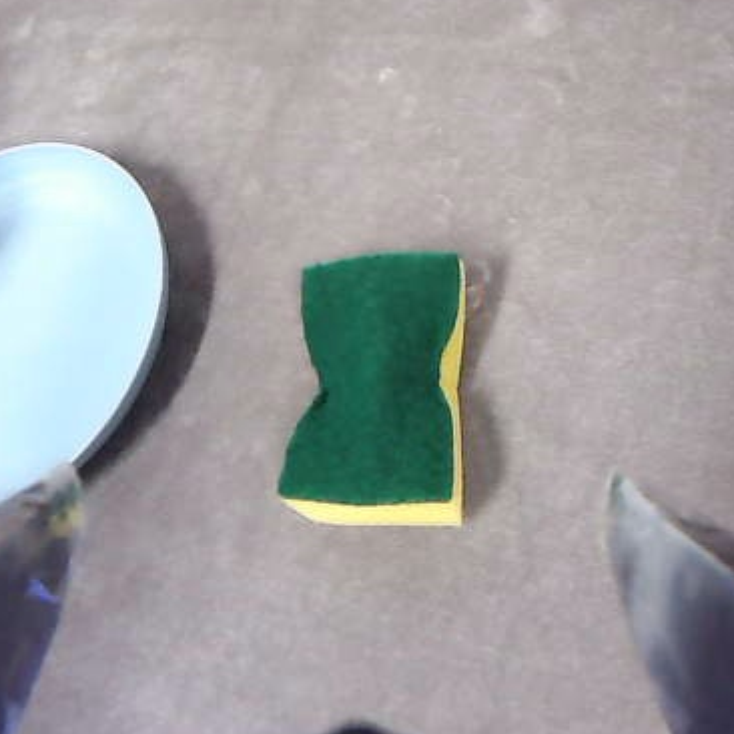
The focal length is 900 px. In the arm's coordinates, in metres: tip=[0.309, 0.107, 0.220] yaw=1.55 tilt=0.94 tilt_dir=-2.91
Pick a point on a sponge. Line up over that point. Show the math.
Sponge: pixel (376, 448)
Spot straight below the gripper: (540, 694)
Offset right in the image ≈ -0.046 m
Offset up in the image ≈ 0.078 m
Image right, in the arm's axes = (cos(yaw), sin(yaw)) = (cos(1.55), sin(1.55)) = (0.021, 1.000)
Image up, in the arm's axes = (-sin(yaw), cos(yaw)) = (-1.000, 0.021)
Move = offset right × image right + offset up × image up = -0.046 × (0.021, 1.000) + 0.078 × (-1.000, 0.021) = (-0.079, -0.044) m
New position = tip + move = (0.309, 0.107) + (-0.079, -0.044) = (0.230, 0.063) m
Distance to move = √((-0.079)² + (-0.044)²) = 0.090 m
Already lined up (within 0.02 m)? 0.090 ≥ 0.02, so no
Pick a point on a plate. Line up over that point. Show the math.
Plate: pixel (5, 361)
Spot straight below the gripper: (540, 694)
Offset right in the image ≈ -0.242 m
Offset up in the image ≈ 0.158 m
Image right, in the arm's axes = (cos(yaw), sin(yaw)) = (cos(1.55), sin(1.55)) = (0.021, 1.000)
Image up, in the arm's axes = (-sin(yaw), cos(yaw)) = (-1.000, 0.021)
Move = offset right × image right + offset up × image up = -0.242 × (0.021, 1.000) + 0.158 × (-1.000, 0.021) = (-0.163, -0.239) m
New position = tip + move = (0.309, 0.107) + (-0.163, -0.239) = (0.146, -0.132) m
Distance to move = √((-0.163)² + (-0.239)²) = 0.289 m
Already lined up (within 0.02 m)? 0.289 ≥ 0.02, so no
